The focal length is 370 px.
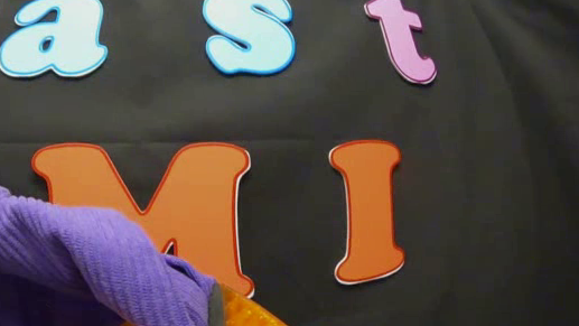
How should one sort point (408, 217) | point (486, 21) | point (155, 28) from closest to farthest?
point (155, 28) → point (408, 217) → point (486, 21)

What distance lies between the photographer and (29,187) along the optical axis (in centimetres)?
49.2

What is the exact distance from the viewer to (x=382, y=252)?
71.8 cm

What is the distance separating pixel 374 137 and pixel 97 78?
57.5 centimetres

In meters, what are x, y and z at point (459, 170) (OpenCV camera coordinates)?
(0.428, 0.031, 0.827)

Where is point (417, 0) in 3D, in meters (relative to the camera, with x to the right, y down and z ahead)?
(0.415, -0.521, 0.934)

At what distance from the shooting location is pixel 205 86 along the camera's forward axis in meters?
0.65

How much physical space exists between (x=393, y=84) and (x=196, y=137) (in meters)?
0.48

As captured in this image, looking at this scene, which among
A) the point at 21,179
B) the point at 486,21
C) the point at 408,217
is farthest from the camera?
the point at 486,21

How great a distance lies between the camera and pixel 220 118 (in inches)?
25.13

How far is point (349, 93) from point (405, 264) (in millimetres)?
433

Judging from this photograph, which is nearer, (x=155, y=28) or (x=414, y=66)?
(x=155, y=28)

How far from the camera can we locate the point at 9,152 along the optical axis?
1.602 ft

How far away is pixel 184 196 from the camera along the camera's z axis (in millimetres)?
593

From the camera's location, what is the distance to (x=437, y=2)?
965mm

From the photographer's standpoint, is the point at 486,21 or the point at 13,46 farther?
the point at 486,21

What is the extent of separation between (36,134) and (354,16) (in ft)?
2.54

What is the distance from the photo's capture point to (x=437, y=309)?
2.453ft

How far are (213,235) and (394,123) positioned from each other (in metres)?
0.47

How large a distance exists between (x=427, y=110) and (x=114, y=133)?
2.294 feet

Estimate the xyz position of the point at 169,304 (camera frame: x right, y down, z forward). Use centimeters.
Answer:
(-3.4, 5.1, 10.1)

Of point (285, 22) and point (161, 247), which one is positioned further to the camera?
point (285, 22)

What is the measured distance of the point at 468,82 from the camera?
2.963 ft
